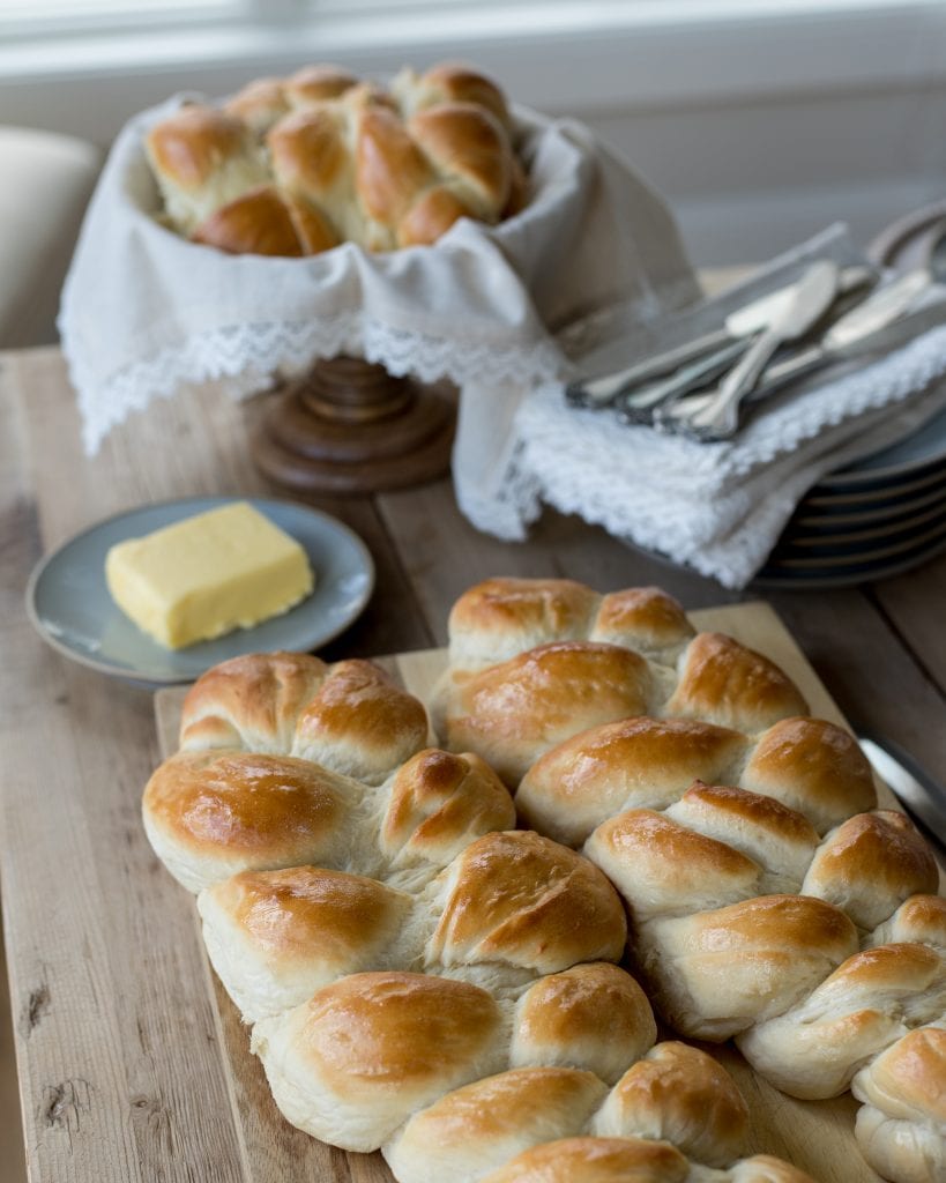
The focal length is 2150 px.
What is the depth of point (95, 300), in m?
1.13
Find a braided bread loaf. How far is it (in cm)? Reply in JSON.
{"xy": [337, 163], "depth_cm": 111.4}
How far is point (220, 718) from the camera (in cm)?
90.9
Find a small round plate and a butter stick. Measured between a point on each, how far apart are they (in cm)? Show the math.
Small round plate: pixel (144, 660), depth ~ 102.6 cm
Butter stick: pixel (207, 575), depth ~ 103.8 cm
Difference in the image plane ~ 5.0 cm
Depth difference = 103.8 - 102.6 = 1.2 cm
Straight-line distance = sqrt(difference in the image plane**2 + depth difference**2) = sqrt(5.0**2 + 1.2**2) = 5.1 cm
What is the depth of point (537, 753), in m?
0.91
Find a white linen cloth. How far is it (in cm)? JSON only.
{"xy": [362, 295], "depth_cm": 109.1}
